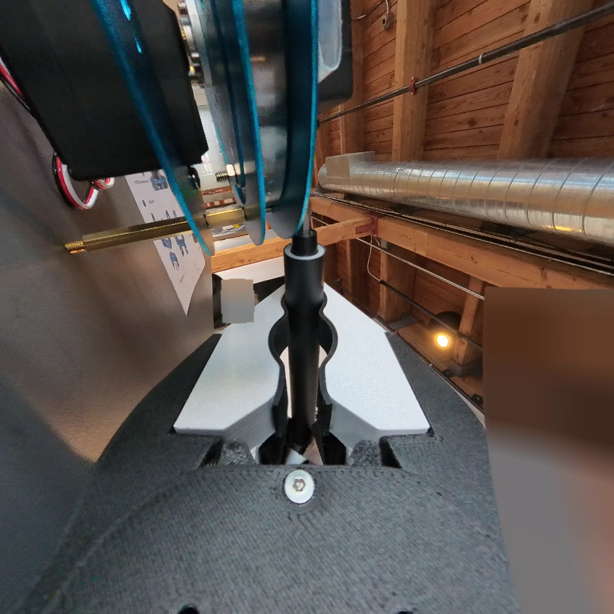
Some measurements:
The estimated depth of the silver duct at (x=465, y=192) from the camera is 1.670 meters.
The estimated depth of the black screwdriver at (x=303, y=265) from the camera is 0.099 meters.
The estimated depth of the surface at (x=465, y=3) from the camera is 1.988 meters.
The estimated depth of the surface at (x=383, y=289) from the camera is 3.430 meters.
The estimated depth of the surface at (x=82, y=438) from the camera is 0.073 meters.
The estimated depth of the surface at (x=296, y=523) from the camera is 0.045 meters.
